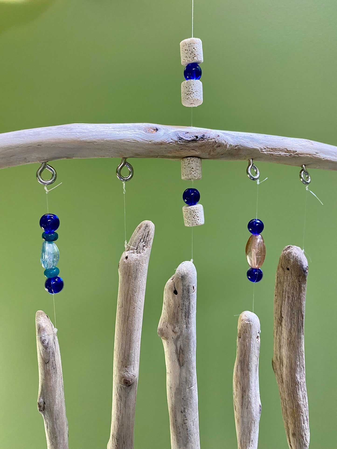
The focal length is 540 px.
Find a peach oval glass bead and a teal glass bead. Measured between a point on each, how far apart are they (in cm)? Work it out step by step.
Peach oval glass bead: at (255, 251), depth ≈ 31.5 cm
Teal glass bead: at (49, 254), depth ≈ 28.6 cm
Difference in the image plane ≈ 11.4 cm
Depth difference = 31.5 − 28.6 = 2.9 cm
Total distance = √(difference in the image plane² + depth difference²) = √(11.4² + 2.9²) = 11.8 cm
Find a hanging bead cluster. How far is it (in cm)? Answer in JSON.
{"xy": [50, 253], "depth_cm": 28.6}
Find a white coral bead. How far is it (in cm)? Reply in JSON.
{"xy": [191, 51], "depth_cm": 28.8}
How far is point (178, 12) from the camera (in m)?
0.365
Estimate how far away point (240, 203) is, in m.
0.390
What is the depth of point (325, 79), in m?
0.391
